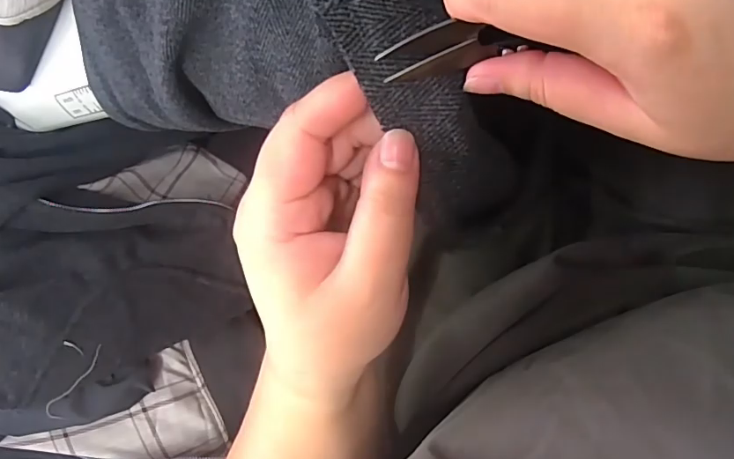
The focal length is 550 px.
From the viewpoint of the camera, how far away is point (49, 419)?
316mm

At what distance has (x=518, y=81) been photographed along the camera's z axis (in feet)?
0.529

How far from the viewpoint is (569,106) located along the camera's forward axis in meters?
0.158

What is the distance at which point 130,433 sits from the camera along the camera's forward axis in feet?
1.180

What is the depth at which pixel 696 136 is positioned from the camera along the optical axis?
0.131 metres

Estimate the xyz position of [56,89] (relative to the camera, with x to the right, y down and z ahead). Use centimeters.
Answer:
(-22.1, -11.1, 33.9)

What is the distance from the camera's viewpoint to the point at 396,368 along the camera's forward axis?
41.7 cm

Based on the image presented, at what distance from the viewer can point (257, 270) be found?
18.6 centimetres

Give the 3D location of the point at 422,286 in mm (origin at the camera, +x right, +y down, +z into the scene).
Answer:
(42, 44, 413)

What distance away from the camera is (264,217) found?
17.8cm

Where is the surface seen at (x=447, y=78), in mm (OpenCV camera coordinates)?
(25, -50, 171)

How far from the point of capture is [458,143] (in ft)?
0.595
